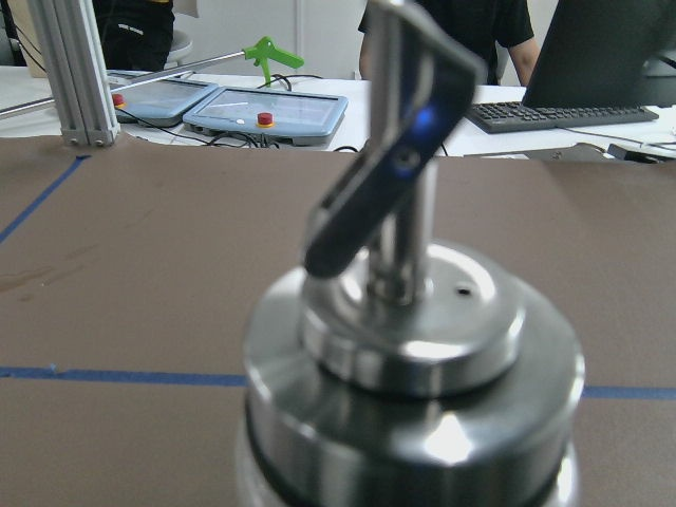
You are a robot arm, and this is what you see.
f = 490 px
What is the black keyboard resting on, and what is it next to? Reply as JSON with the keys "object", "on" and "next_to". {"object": "black keyboard", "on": "white table", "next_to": "black monitor"}
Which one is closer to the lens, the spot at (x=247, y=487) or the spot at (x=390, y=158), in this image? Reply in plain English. It looks like the spot at (x=390, y=158) is nearer.
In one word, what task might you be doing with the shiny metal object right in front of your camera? Grasping
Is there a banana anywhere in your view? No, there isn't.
